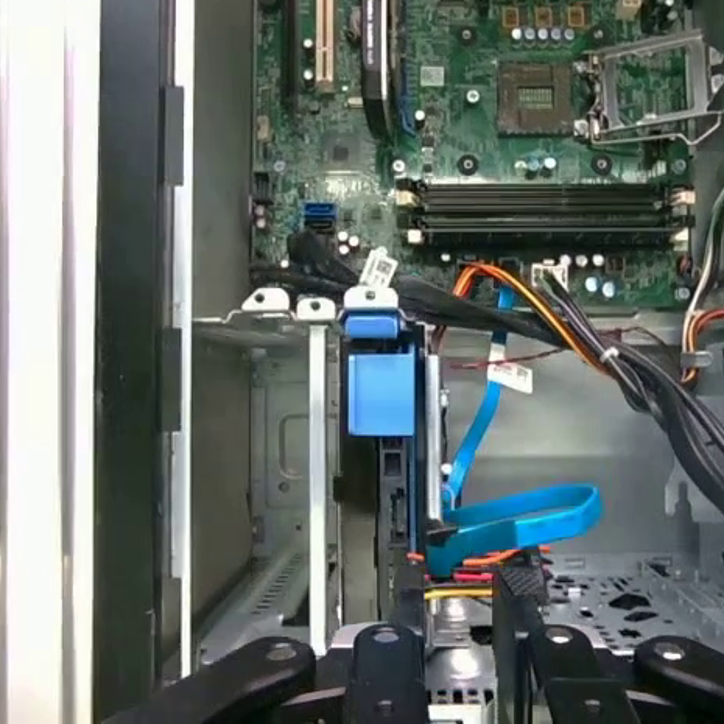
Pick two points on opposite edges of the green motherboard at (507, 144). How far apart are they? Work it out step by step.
Actual size ≈ 24.2 cm
Edges: (254, 144), (685, 144)
Size in the image = 685 - 254 = 431 px
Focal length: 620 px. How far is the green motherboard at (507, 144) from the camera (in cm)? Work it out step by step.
Depth = focal length · actual size / size in the image = 620 · 24.2 / 431 = 34.8 cm
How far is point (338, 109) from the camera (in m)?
0.35
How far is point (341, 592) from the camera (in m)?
0.20
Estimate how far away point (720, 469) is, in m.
0.24
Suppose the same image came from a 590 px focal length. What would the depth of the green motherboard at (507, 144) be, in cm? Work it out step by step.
Depth = focal length · actual size / size in the image = 590 · 24.2 / 431 = 33.1 cm
